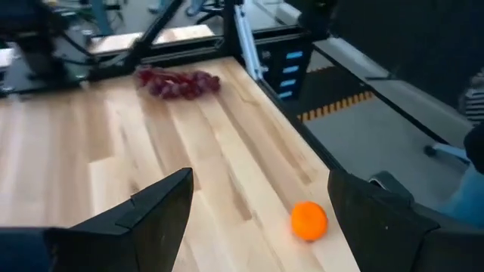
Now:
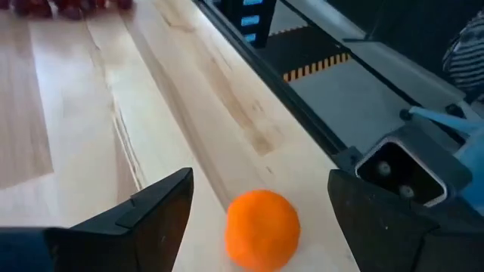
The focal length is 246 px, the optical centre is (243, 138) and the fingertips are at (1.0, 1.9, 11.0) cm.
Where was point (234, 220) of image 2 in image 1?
[294, 217]
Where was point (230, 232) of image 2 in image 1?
[293, 222]
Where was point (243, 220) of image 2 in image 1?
[300, 216]
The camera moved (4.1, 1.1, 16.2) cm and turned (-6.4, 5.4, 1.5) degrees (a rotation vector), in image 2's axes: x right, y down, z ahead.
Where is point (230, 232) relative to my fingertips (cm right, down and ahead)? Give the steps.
Match in image 1: (293, 222)
Lens distortion: small
Without the rotation = (293, 222) rotated by (6.4, -5.4, -1.5) degrees = (270, 190)
Shift in y = 190 − 232 = -42 px
Pixels from centre = 190 − 138 = 52 px
Depth = (focal length × move down − pixels from centre × move ahead) ÷ shift = (246 × 1.1 − 52 × 16.2) ÷ (-42) = (270.6 − 842.4) ÷ (-42) = -571.8 ÷ (-42) = 13.6 cm
Right of the camera = (x − centre x) × depth ÷ focal length = (230 − 243) × 13.6 ÷ 246 = -0.7 cm
Down from the camera = (y − centre y) × depth ÷ focal length = (232 − 138) × 13.6 ÷ 246 = 5.2 cm
Offset = (right, down, depth) − fingertips = (-0.7, 5.2, 13.6) − (1.0, 1.9, 11.0) = (-1.7, 3.3, 2.6) cm
Between the fingers? no
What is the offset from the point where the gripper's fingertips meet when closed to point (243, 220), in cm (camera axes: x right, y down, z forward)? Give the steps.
Match in image 1: (300, 216)
Lens distortion: small
Without the rotation = (300, 216) rotated by (6.4, -5.4, -1.5) degrees = (276, 184)
Shift in y = 184 − 220 = -36 px
Pixels from centre = 184 − 138 = 46 px
Depth = (focal length × move down − pixels from centre × move ahead) ÷ shift = (246 × 1.1 − 46 × 16.2) ÷ (-36) = (270.6 − 745.2) ÷ (-36) = -474.6 ÷ (-36) = 13.2 cm
Right of the camera = (x − centre x) × depth ÷ focal length = (243 − 243) × 13.2 ÷ 246 = 0.0 cm
Down from the camera = (y − centre y) × depth ÷ focal length = (220 − 138) × 13.2 ÷ 246 = 4.4 cm
Offset = (right, down, depth) − fingertips = (0.0, 4.4, 13.2) − (1.0, 1.9, 11.0) = (-1.0, 2.5, 2.2) cm
Between the fingers? no
